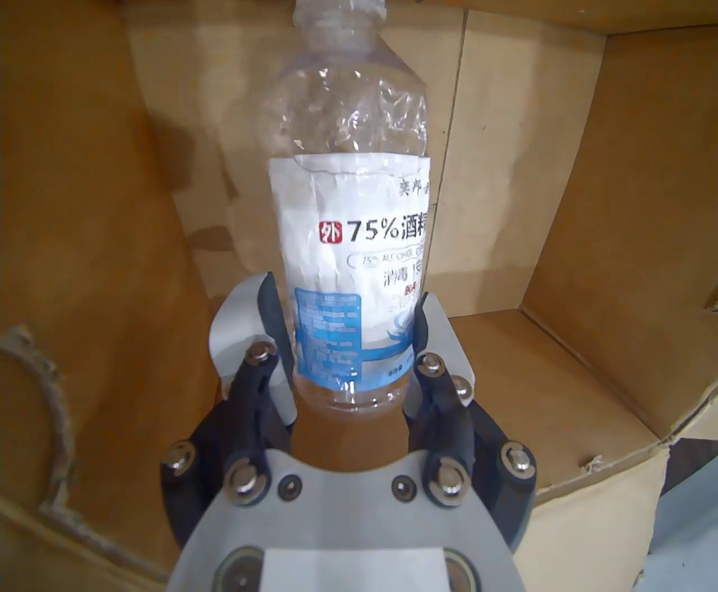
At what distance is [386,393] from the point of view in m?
0.118

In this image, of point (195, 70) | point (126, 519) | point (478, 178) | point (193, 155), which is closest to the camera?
point (126, 519)

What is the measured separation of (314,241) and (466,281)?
194 mm

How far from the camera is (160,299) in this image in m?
0.127

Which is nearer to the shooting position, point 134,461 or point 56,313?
point 56,313

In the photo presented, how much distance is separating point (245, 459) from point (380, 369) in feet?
0.204

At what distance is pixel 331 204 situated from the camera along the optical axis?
0.082 m

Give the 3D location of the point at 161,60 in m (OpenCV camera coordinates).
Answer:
(-0.093, -0.117, 0.121)

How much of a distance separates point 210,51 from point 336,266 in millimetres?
134

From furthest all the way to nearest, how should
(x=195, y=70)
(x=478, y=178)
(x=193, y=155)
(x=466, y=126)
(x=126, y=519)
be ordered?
1. (x=478, y=178)
2. (x=466, y=126)
3. (x=193, y=155)
4. (x=195, y=70)
5. (x=126, y=519)

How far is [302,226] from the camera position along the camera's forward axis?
0.087m

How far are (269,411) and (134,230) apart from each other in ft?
0.325

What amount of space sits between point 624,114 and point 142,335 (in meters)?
0.303

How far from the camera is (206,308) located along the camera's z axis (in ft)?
0.610

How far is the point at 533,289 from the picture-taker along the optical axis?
258 mm

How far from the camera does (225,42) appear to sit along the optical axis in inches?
4.86

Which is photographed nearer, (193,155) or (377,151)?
(377,151)

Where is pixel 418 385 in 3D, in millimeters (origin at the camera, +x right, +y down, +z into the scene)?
(23, 29, 88)

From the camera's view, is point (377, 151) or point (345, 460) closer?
point (377, 151)

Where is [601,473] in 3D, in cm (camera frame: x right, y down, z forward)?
(14.9, 10.5, 14.4)

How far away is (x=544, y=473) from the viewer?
0.145m

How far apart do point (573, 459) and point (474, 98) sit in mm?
229

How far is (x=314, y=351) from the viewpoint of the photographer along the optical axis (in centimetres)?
10.8
